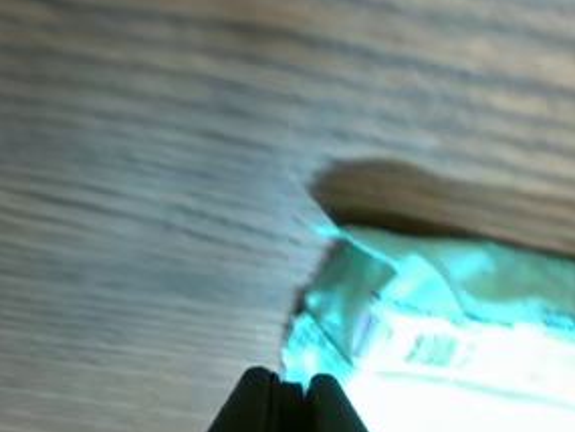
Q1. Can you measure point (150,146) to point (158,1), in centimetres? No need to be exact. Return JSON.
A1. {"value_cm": 3}

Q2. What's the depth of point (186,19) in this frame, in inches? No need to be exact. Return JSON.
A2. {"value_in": 4}

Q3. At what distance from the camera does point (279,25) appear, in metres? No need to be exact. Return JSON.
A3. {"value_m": 0.11}

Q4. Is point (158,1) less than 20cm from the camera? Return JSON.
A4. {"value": true}

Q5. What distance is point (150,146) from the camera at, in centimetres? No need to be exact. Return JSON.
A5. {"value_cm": 13}

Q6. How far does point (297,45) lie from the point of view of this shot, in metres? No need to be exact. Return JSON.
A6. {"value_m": 0.12}

